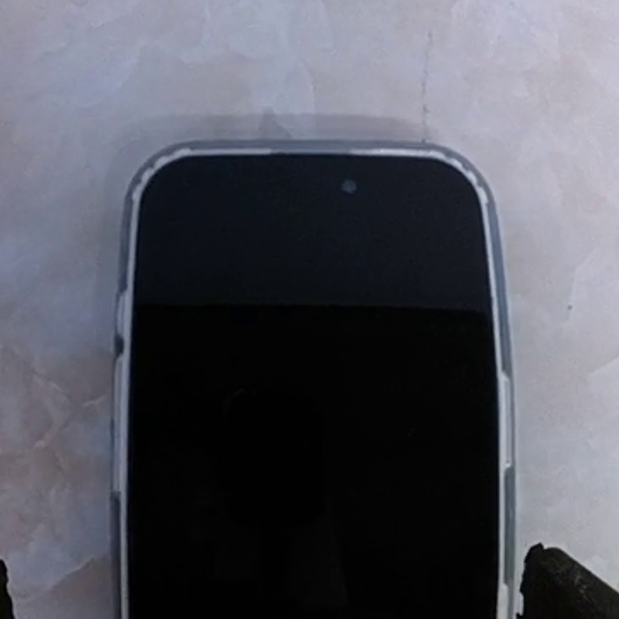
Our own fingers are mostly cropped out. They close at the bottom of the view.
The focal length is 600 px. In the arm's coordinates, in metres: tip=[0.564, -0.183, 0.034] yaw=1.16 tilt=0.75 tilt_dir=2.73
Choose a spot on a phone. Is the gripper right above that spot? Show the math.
Phone: pixel (316, 500)
Going straight down, the gripper lands at: (266, 588)
Gap right in the image ~ 0.009 m
Gap up in the image ~ 0.016 m
Image right, in the arm's axes = (cos(yaw), sin(yaw)) = (cos(1.16), sin(1.16)) = (0.399, 0.917)
Image up, in the arm's axes = (-sin(yaw), cos(yaw)) = (-0.917, 0.399)
Move = gap right * image right + gap up * image up = 0.009 * (0.399, 0.917) + 0.016 * (-0.917, 0.399) = (-0.011, 0.015) m
New position = tip + move = (0.564, -0.183) + (-0.011, 0.015) = (0.553, -0.168) m
Length of the move = sqrt((-0.011)**2 + 0.015**2) = 0.019 m
Lined up (within 0.02 m)? 0.019 < 0.02, so yes
